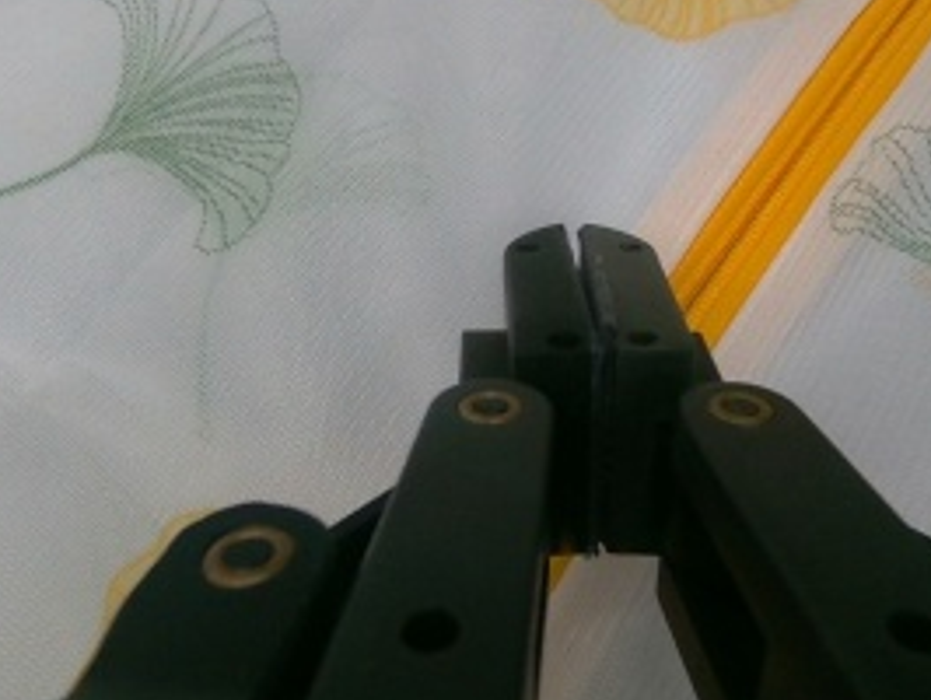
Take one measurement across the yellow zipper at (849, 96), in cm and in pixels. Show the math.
True span ≈ 1.1 cm
Endpoints: (818, 73), (874, 115)
Span in pixels = √((874 - 818)² + (115 - 73)²) = 70 px
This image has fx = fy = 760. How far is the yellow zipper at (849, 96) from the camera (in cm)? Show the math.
Distance = focal length · true span / span in pixels = 760 · 1.1 / 70 = 11.9 cm
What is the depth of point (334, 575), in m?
0.061
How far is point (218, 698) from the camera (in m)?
0.048
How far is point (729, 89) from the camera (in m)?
0.123
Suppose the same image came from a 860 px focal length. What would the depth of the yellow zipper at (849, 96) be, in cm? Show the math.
Distance = focal length · true span / span in pixels = 860 · 1.1 / 70 = 13.5 cm
